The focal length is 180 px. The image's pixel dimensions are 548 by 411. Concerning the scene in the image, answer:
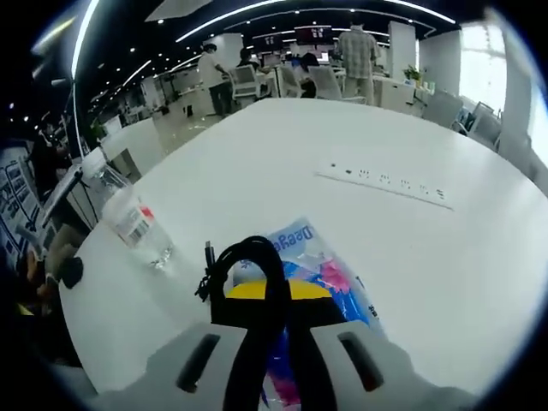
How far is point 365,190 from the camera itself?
275mm

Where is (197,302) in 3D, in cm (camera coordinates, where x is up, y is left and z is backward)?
(-11.7, 9.4, -17.2)

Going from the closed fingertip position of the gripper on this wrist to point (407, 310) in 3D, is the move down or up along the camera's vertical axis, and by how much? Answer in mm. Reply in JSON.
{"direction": "down", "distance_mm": 64}

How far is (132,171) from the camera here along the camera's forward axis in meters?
1.515

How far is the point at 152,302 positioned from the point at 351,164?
1.329 ft

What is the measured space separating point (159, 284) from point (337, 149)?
0.418m

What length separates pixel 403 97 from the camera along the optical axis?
1.935 m

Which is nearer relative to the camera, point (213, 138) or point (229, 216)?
point (229, 216)

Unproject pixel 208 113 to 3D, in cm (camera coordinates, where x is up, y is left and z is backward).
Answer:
(221.6, 173.2, -390.9)

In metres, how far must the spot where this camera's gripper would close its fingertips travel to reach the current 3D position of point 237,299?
0.056

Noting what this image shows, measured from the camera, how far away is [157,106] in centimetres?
420.2

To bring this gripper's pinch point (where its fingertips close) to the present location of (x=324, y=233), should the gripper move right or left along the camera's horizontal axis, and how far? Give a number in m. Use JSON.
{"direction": "right", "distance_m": 0.050}

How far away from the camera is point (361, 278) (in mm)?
175

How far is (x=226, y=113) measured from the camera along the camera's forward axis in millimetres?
3116

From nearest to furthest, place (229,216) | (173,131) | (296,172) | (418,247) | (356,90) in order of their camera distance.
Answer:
(418,247)
(229,216)
(296,172)
(356,90)
(173,131)

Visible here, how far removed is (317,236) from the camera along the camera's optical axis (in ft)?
0.665

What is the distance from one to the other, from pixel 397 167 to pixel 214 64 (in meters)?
3.409

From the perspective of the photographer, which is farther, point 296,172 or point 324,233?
point 296,172

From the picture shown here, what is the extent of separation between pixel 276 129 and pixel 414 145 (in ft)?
1.320

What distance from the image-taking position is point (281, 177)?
1.056 feet

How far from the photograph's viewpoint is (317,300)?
0.081 metres

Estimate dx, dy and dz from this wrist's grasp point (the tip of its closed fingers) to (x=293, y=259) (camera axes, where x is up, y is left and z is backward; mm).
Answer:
(-7, -5, -60)

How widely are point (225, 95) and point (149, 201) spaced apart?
10.671 ft

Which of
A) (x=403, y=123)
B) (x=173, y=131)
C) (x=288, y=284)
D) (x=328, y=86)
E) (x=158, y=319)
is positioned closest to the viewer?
(x=288, y=284)

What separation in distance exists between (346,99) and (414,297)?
1920 millimetres

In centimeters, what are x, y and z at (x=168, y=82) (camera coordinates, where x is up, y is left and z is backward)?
(372.6, 341.5, -395.1)
